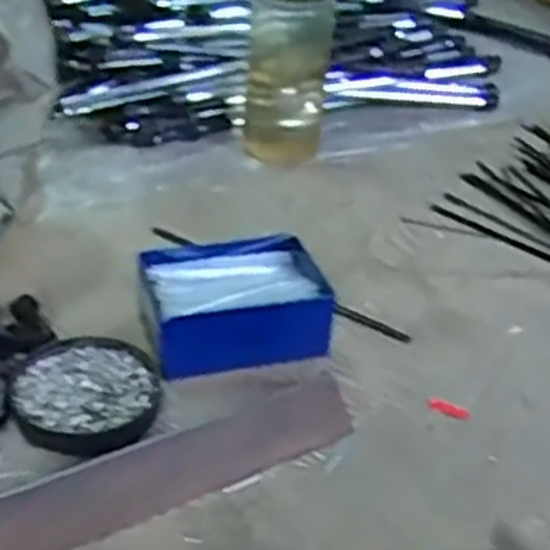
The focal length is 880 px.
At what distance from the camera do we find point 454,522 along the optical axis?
0.450m

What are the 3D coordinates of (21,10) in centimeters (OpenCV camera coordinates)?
(-16.7, -17.4, 58.0)

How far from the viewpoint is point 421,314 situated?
0.606 metres

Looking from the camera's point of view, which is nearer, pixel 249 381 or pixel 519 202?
pixel 249 381

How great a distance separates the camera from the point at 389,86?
90.1cm

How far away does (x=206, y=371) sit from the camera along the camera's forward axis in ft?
1.750

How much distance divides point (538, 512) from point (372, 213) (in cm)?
32.2

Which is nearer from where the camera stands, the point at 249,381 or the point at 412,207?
the point at 249,381

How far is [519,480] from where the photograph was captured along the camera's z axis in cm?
48.0

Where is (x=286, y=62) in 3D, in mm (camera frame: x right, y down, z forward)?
(9, -190, 803)

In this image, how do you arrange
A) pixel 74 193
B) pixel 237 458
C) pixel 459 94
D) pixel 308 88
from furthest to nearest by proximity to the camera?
pixel 459 94 → pixel 308 88 → pixel 74 193 → pixel 237 458

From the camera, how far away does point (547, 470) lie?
488 millimetres

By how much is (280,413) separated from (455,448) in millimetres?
98

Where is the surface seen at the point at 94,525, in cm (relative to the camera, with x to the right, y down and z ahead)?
(-8.9, 12.4, 42.7)

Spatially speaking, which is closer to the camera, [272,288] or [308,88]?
[272,288]

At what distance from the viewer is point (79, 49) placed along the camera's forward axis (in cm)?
85.6

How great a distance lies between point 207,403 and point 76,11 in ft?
1.560

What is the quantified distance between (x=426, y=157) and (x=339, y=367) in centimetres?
34.8

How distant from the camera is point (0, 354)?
1.733 feet

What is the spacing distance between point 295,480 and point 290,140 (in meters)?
0.418

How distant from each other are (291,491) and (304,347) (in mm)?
110

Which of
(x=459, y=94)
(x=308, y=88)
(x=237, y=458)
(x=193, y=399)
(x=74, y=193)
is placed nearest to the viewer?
(x=237, y=458)

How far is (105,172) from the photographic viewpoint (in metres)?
0.769
